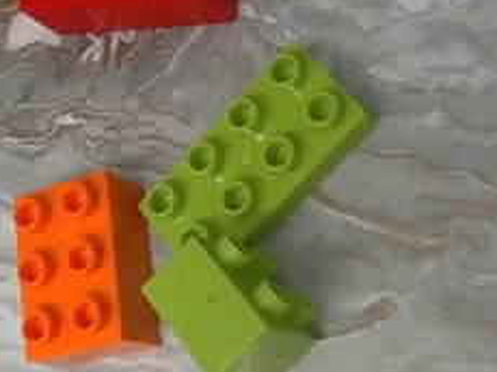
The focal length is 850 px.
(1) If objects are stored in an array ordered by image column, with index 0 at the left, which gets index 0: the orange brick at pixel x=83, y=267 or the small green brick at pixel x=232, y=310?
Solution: The orange brick.
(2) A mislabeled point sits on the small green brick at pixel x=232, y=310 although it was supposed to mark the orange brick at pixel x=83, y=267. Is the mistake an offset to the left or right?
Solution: Right.
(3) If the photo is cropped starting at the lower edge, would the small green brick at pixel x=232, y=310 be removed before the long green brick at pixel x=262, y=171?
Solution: Yes.
